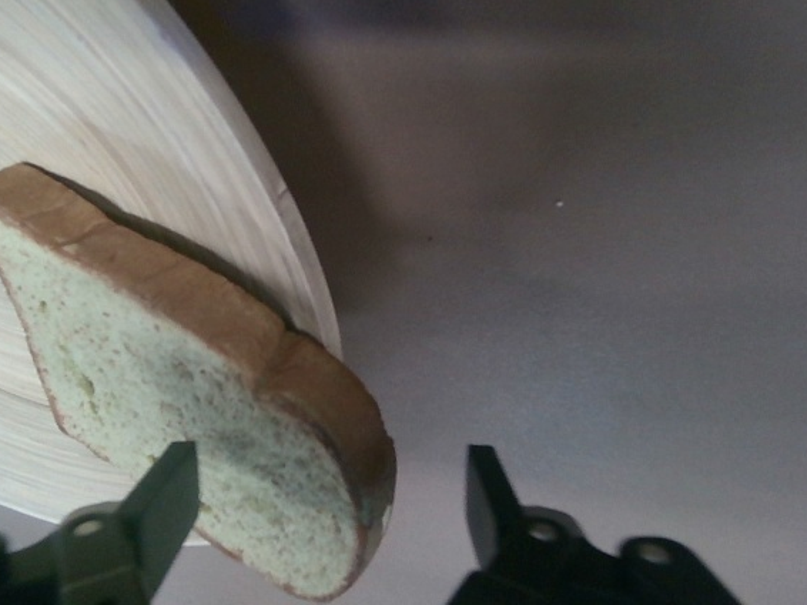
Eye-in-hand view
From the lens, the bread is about 144 millimeters away.
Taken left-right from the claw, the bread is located 46 millimeters left.
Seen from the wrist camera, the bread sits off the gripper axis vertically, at 38 millimeters up.
